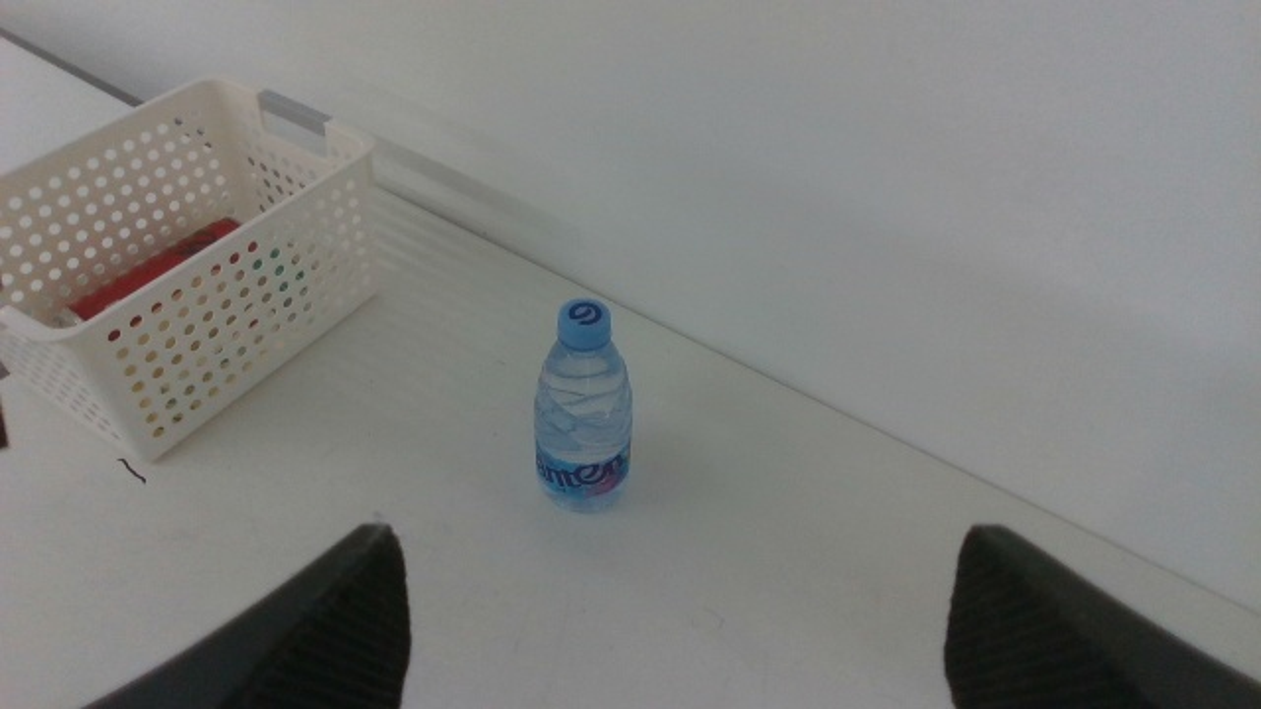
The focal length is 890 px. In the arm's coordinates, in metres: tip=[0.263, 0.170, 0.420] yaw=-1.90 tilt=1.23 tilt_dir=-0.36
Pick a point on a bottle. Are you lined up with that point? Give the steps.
Bottle: pixel (584, 402)
Going straight down, the gripper lands: below the image
Error right in the image ~ -0.018 m
Error up in the image ~ 0.329 m
Image right, in the arm's axes = (cos(yaw), sin(yaw)) = (cos(-1.90), sin(-1.90)) = (-0.323, -0.946)
Image up, in the arm's axes = (-sin(yaw), cos(yaw)) = (0.946, -0.323)
Move = error right * image right + error up * image up = -0.018 * (-0.323, -0.946) + 0.329 * (0.946, -0.323) = (0.317, -0.089) m
Target = tip + move = (0.263, 0.170) + (0.317, -0.089) = (0.580, 0.081) m
Length of the move = sqrt(0.317**2 + (-0.089)**2) = 0.329 m
Lined up (within 0.02 m)? 0.329 >= 0.02, so no
